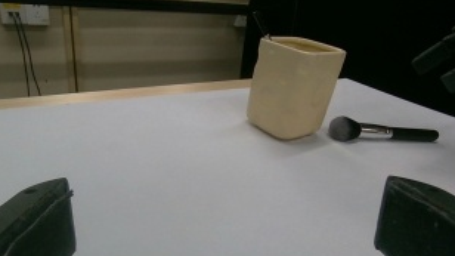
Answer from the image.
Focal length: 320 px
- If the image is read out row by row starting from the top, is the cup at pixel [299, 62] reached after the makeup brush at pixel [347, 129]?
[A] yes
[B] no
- [B]
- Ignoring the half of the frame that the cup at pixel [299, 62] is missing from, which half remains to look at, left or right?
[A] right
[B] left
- [A]
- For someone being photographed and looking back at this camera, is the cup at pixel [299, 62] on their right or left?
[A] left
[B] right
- [A]
